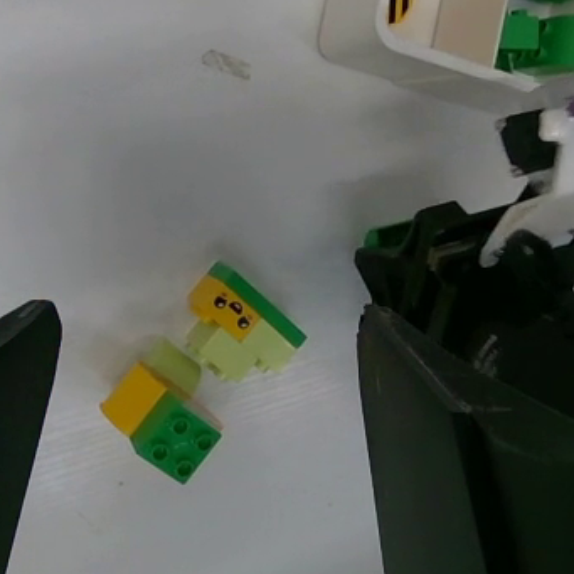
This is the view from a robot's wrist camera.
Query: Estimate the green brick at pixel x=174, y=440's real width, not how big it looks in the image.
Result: 3.5 centimetres.
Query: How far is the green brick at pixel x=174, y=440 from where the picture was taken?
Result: 32.5 centimetres.
